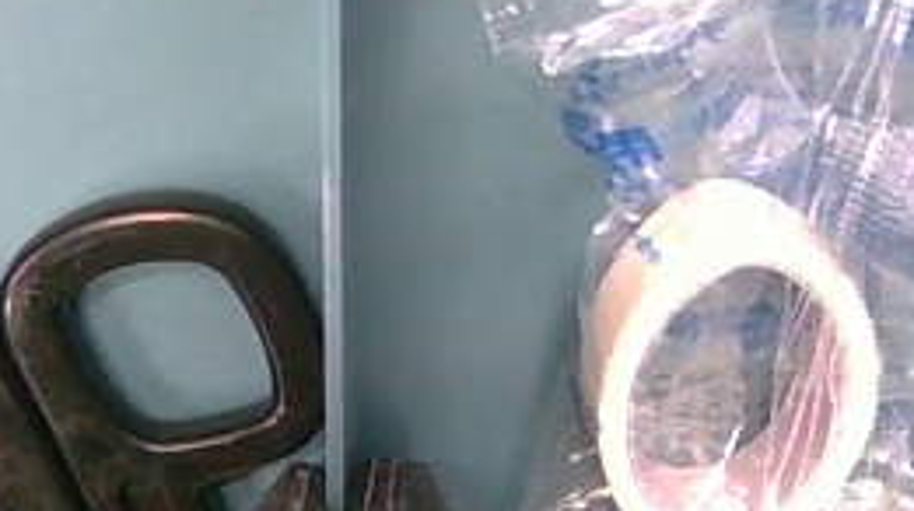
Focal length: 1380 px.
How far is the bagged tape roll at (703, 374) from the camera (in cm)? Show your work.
Real span ~ 3.2 cm
Edges: (588, 400), (872, 338)
Span in the image = sqrt((872 - 588)**2 + (400 - 338)**2) = 291 px
Depth = focal length * real span / span in the image = 1380 * 3.2 / 291 = 15.2 cm
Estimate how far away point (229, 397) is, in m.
0.150
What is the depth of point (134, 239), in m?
0.136
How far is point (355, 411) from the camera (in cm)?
14.9
